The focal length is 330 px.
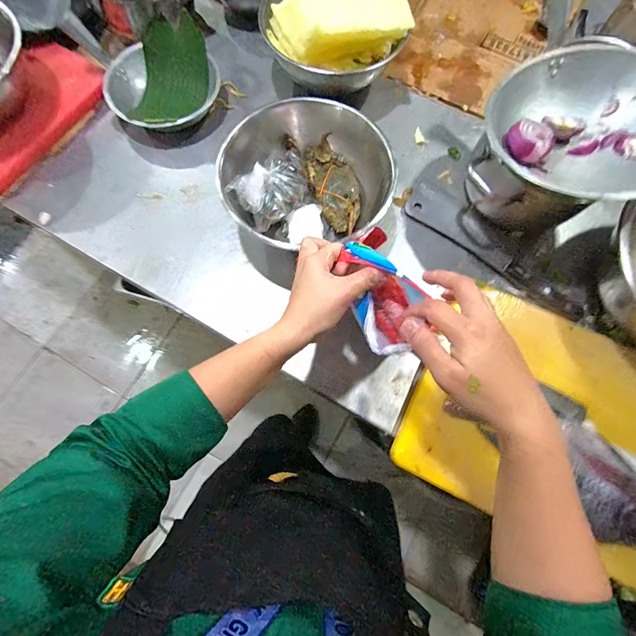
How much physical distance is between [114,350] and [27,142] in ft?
3.360

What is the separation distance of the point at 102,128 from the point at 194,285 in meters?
0.375

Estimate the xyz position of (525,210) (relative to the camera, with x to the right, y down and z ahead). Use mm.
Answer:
(336, -175, 526)

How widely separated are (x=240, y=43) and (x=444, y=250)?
0.597 meters

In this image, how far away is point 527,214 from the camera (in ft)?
1.730

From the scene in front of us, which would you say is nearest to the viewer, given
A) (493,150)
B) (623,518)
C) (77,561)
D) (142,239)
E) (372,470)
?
(77,561)

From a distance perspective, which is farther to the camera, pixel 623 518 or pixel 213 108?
pixel 213 108

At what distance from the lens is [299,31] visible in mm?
538

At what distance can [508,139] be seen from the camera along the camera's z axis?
1.538ft

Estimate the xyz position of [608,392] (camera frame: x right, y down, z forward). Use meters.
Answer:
(0.428, 0.109, 0.479)

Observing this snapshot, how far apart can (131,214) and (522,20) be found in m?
0.902

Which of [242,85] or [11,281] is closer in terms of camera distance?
[242,85]

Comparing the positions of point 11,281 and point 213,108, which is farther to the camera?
point 11,281

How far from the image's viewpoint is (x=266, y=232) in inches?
21.01

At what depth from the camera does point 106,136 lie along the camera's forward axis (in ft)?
1.993

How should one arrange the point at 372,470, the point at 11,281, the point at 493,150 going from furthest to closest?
the point at 11,281
the point at 372,470
the point at 493,150

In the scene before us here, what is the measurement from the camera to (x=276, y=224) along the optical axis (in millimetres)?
534

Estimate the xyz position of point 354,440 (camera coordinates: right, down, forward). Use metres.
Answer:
(0.138, 0.461, 1.221)

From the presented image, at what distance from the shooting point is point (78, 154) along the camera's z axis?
59.3 centimetres

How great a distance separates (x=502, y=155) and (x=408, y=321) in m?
0.342

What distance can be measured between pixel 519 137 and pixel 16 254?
1.940 metres

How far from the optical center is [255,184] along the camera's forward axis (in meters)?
0.481

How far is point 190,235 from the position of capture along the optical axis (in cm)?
55.6
